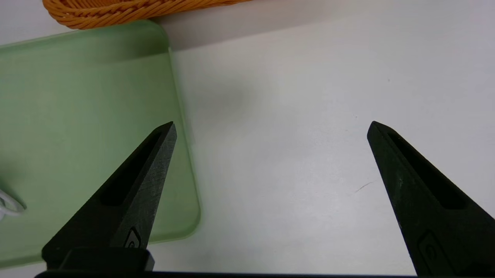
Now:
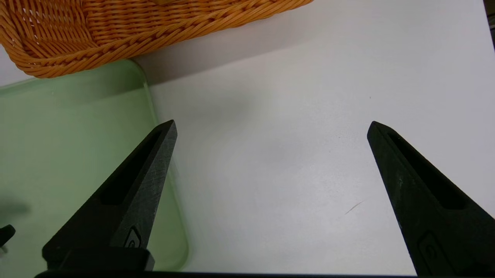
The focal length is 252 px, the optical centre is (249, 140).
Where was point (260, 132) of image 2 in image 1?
[279, 106]
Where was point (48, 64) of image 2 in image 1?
[82, 15]
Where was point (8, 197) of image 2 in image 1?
[28, 150]
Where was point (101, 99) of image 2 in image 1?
[124, 61]
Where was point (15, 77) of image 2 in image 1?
[40, 32]
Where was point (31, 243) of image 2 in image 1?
[47, 197]
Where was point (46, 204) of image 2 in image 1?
[64, 160]
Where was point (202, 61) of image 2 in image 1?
[227, 31]
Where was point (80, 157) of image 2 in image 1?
[99, 117]
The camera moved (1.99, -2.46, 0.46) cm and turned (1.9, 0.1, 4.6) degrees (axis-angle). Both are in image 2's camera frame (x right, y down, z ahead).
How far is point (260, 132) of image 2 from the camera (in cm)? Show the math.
Match in image 1: (279, 106)
Lens distortion: small
With the camera's turn undone = (279, 106) rotated by (-1.9, -0.1, -4.6) degrees = (276, 112)
Disparity in y = 112 - 132 = -20 px
Pixels from centre = 112 - 140 = -28 px
Depth = (focal length * move down - pixels from centre * move ahead) / disparity = (252 * (-2.46) - (-28) * 0.46) / (-20) = (-619.92 - (-12.88)) / (-20) = -607.04 / (-20) = 30.4 cm
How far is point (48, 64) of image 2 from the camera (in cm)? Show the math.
Match in image 1: (82, 15)
Lens distortion: small
With the camera's turn undone = (82, 15) rotated by (-1.9, -0.1, -4.6) degrees = (75, 39)
Disparity in x = 75 - 48 = 27 px
Pixels from centre = 75 - 249 = -174 px
Depth = (focal length * move right - pixels from centre * move ahead) / disparity = (252 * 1.99 - (-174) * 0.46) / 27 = (501.48 - (-80.04)) / 27 = 581.52 / 27 = 21.5 cm
